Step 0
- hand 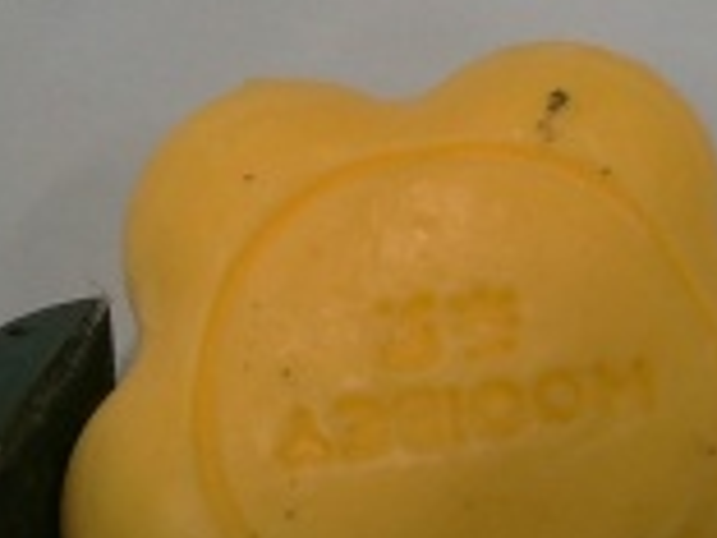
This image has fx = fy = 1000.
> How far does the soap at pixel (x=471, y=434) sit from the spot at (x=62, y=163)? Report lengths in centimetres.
Around 7.1 cm, point to point.
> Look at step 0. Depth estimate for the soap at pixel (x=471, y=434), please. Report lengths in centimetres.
6.3 cm.
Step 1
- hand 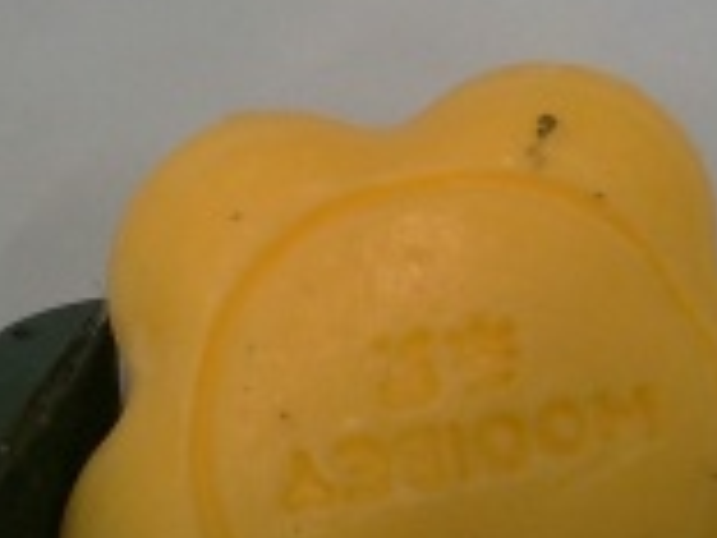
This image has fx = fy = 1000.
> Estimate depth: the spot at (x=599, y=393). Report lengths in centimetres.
That's 6.4 cm.
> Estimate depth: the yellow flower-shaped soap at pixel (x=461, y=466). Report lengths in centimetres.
That's 6.2 cm.
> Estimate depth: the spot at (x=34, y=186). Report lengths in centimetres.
I'd estimate 11.3 cm.
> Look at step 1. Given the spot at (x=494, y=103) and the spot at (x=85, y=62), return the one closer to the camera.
I'd say the spot at (x=494, y=103).
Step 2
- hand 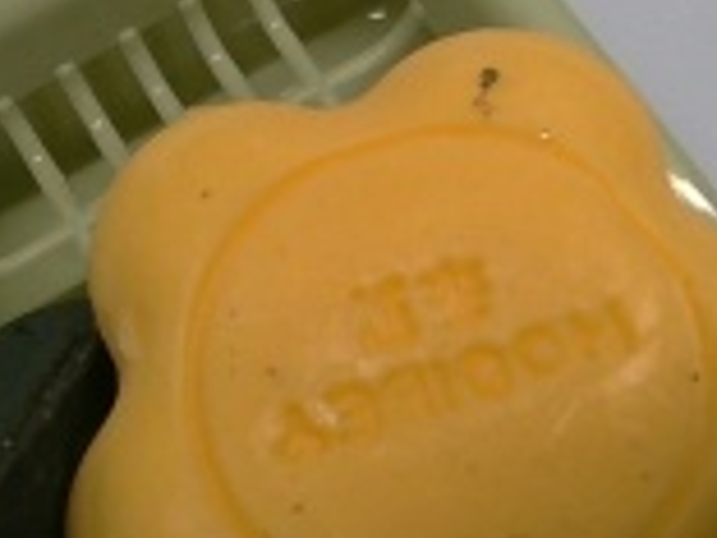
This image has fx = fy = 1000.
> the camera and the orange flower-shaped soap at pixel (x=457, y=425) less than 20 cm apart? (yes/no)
yes
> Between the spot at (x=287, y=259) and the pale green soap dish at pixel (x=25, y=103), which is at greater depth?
The pale green soap dish at pixel (x=25, y=103) is farther.
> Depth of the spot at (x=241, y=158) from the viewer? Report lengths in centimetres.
Its depth is about 7.5 cm.
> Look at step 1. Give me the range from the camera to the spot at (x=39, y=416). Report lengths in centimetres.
The depth is 7.4 cm.
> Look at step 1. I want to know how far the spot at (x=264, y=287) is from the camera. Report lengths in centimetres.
Estimated at 6.5 cm.
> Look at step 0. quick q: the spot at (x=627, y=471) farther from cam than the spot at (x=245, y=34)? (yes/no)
no
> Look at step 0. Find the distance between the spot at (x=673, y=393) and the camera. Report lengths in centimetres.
About 6.5 cm.
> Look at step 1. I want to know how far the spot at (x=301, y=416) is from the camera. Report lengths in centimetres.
Estimated at 6.2 cm.
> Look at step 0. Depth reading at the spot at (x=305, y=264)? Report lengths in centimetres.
Its depth is about 6.5 cm.
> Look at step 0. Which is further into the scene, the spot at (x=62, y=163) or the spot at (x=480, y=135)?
Farther: the spot at (x=62, y=163)
